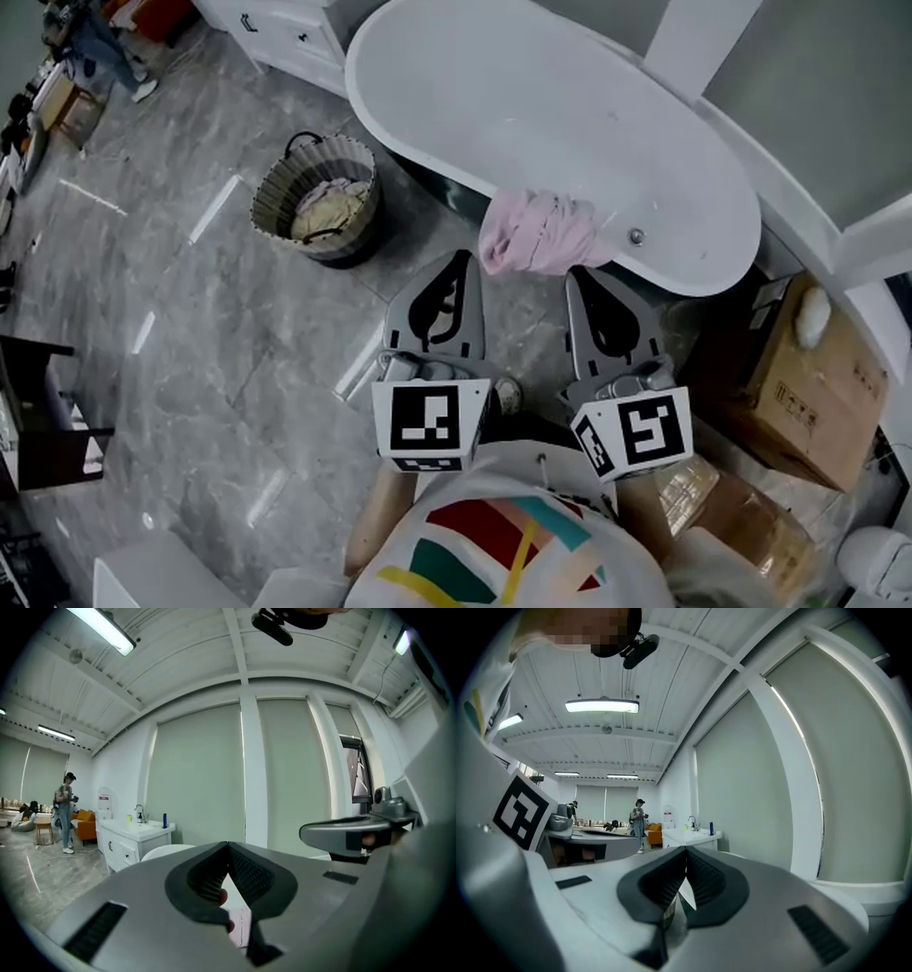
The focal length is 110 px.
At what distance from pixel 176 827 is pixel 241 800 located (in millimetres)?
927

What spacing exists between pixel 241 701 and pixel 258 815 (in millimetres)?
1479

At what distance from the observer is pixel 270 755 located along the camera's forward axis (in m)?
1.18

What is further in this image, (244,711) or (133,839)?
(244,711)

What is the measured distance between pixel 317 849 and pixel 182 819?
1695mm

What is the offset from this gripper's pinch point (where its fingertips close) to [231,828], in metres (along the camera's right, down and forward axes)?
(0.049, 0.382, 1.051)

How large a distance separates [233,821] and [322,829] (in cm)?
111.2

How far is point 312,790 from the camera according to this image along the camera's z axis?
3.351 ft

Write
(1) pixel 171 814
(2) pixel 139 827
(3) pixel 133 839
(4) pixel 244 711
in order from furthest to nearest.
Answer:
(1) pixel 171 814 > (4) pixel 244 711 > (2) pixel 139 827 > (3) pixel 133 839

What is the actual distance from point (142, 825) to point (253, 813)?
53.09 inches

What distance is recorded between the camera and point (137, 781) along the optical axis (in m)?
1.43

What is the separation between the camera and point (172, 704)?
1454 millimetres

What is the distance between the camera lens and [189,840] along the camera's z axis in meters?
1.27

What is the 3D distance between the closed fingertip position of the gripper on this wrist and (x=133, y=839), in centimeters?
107.2

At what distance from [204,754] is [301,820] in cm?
141.2

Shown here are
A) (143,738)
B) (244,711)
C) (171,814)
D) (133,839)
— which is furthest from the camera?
(143,738)

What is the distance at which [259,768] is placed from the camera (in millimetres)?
1060

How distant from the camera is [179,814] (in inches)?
52.94

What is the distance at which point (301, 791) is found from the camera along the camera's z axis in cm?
105.3

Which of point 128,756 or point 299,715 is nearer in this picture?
point 299,715

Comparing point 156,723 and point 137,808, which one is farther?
point 156,723

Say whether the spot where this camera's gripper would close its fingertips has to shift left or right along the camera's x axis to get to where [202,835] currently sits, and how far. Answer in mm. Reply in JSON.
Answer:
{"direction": "left", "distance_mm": 309}

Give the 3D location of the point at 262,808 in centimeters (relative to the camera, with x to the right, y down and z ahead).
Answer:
(35.1, 18.3, 99.9)

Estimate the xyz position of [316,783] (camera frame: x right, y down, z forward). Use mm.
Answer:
(1019, -67, 1014)

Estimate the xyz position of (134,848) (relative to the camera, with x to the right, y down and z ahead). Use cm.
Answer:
(-81.1, 52.4, 69.9)

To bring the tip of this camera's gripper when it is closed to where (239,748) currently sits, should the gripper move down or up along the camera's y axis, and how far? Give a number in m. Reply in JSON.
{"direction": "up", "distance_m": 0.550}

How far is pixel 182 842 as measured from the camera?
1288mm
